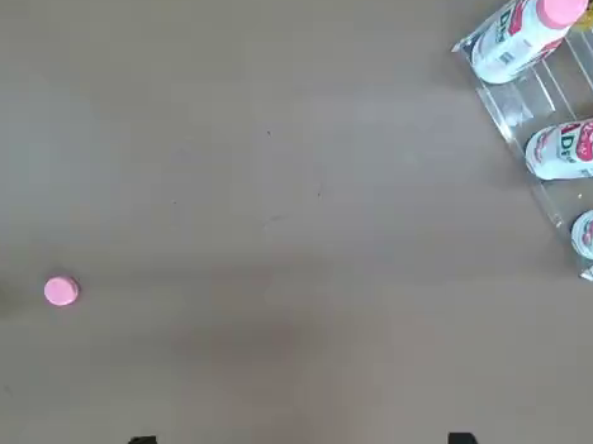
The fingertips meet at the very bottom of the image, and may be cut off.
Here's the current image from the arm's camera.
Operator: How would you describe where the pink cap at pixel (563, 1) is, relative to the fingers, on all three gripper axes? I need it in mm.
Robot: Right by 203 mm, then up by 250 mm, then forward by 294 mm.
Operator: Robot, how far up or down in your own frame do you need to shift to line up with the bottle at pixel (531, 27)? I need it in mm.
Robot: Up by 240 mm.
Operator: Robot, how far forward along the gripper's pointing direction is the bottle at pixel (531, 27) from your fingertips? I need it in mm.
Robot: 323 mm.
Operator: What lateral offset separates the bottle at pixel (531, 27) from the gripper's fingertips? I need it in mm.
Robot: Right by 188 mm.
